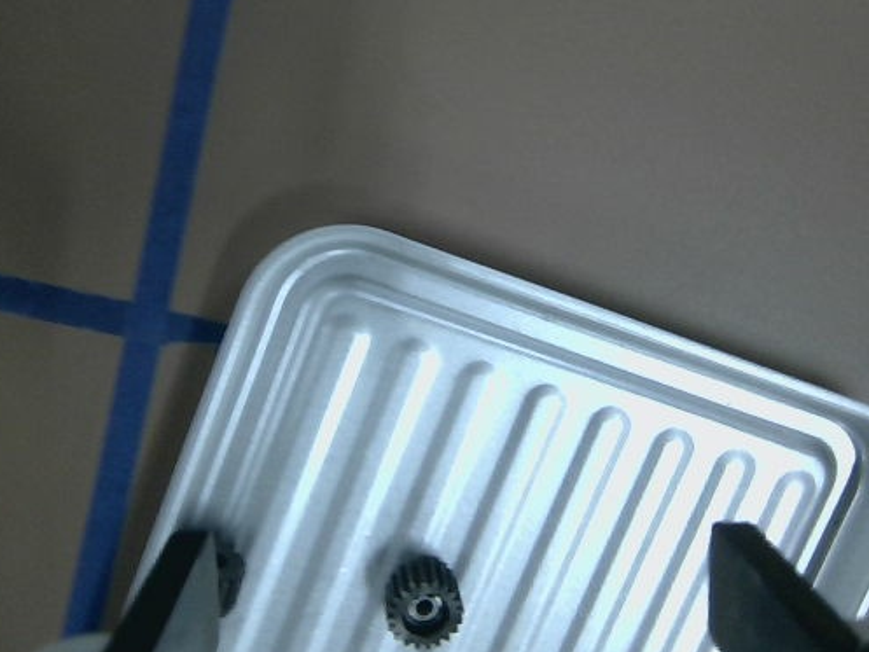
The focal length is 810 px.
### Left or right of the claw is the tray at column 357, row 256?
The tray at column 357, row 256 is positioned to the gripper's left.

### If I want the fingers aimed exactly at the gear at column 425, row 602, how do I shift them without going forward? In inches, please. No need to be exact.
The alignment correction needed for the gear at column 425, row 602 in the gripper's own frame is 0 inches to the left and 2 inches down.

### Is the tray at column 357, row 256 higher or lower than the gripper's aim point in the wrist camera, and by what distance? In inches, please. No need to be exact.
Looking through the wrist camera, the vertical separation between the gripper's forward line and the tray at column 357, row 256 is 2 inches up.

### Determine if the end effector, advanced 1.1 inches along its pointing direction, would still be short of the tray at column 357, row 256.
Yes

